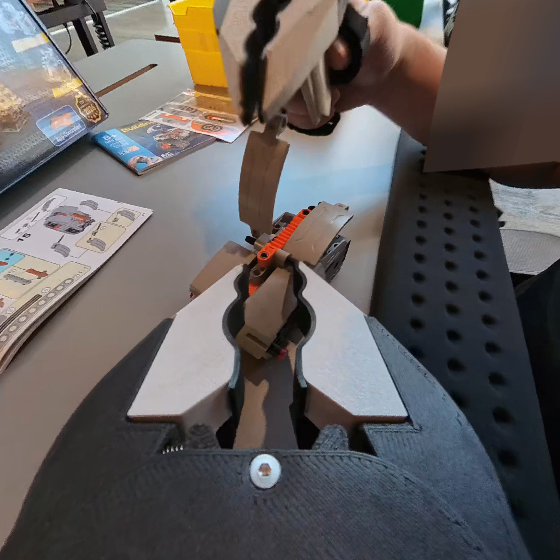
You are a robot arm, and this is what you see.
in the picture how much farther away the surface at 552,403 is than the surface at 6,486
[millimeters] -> 34
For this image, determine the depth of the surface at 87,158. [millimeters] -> 338
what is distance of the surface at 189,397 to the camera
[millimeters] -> 66
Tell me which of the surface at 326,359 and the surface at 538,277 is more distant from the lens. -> surface at 538,277
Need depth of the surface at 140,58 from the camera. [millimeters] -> 586
